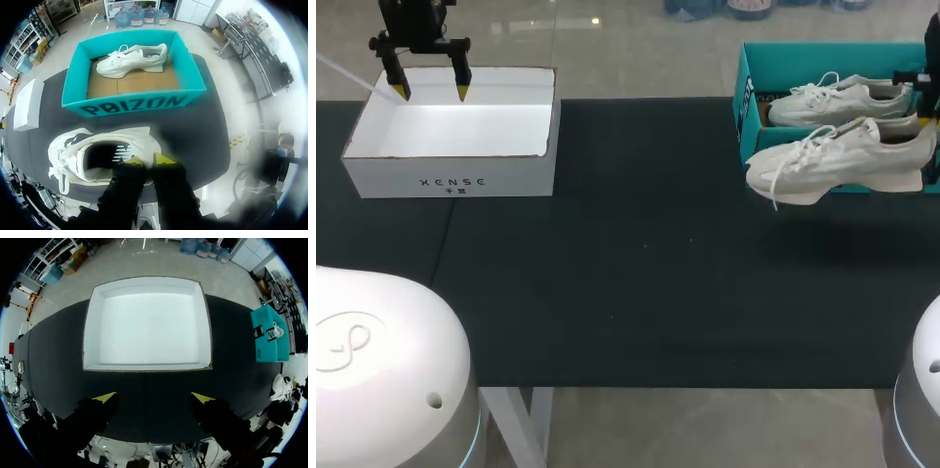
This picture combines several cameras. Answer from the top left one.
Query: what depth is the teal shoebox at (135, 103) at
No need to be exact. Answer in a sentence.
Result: It's about 11 inches away.
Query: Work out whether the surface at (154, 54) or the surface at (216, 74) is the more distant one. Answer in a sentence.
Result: My answer is the surface at (216, 74).
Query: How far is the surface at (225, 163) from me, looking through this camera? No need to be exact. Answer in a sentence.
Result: The surface at (225, 163) sits about 14 inches away.
